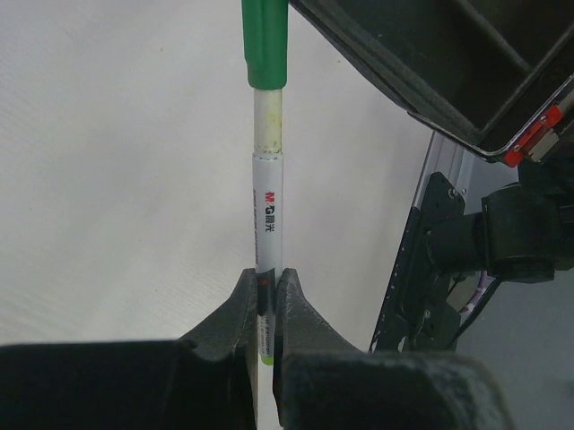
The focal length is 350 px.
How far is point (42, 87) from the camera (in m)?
0.211
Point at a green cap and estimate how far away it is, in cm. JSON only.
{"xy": [264, 15], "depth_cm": 8.5}
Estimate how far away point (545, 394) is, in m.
0.539
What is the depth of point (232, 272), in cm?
26.3
